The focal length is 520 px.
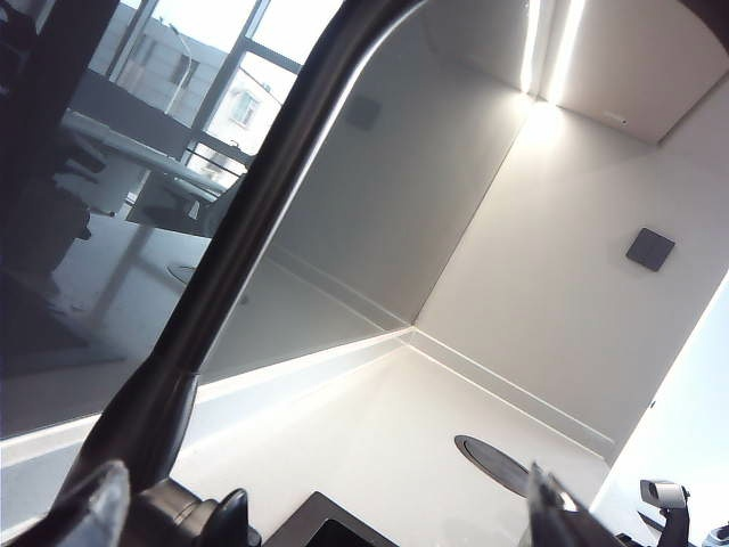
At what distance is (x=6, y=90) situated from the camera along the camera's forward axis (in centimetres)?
21.3

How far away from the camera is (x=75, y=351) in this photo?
1.033ft

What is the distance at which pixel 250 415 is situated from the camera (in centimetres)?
54.5

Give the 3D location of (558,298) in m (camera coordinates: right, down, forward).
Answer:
(0.432, 0.054, 1.214)

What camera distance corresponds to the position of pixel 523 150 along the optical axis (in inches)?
49.35

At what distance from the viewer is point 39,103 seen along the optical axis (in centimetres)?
22.7

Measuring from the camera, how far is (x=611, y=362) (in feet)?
3.858

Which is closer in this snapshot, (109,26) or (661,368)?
(109,26)

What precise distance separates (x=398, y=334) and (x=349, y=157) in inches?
26.08

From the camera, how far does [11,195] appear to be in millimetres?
234

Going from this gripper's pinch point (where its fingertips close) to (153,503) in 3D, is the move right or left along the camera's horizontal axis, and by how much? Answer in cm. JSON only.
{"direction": "left", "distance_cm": 8.7}

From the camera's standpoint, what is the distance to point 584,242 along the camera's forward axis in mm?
1202

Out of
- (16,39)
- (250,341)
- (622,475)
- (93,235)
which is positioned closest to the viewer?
(16,39)

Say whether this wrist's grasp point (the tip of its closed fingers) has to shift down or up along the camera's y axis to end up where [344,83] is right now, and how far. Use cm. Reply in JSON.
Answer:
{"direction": "up", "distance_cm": 12.2}

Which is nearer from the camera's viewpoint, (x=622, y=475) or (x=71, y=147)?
(x=71, y=147)

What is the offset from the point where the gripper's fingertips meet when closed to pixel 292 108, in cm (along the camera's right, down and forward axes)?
(-2.6, -10.9, 12.8)

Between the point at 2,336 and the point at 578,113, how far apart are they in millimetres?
1230

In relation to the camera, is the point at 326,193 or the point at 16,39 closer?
the point at 16,39

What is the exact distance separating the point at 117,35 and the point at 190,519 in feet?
0.738

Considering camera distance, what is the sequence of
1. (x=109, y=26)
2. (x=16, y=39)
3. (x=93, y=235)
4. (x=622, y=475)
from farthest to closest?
(x=622, y=475), (x=93, y=235), (x=109, y=26), (x=16, y=39)

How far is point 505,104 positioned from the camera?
1.056 metres

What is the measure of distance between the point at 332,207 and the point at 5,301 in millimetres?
349

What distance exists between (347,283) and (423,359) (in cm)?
61.8

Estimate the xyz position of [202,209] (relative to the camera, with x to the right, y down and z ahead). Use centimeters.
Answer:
(-11.9, -4.6, 35.9)

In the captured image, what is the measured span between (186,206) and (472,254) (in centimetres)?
100.5

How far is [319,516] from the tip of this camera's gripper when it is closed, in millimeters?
386

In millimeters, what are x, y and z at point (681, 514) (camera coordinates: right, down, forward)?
(290, 226, 489)
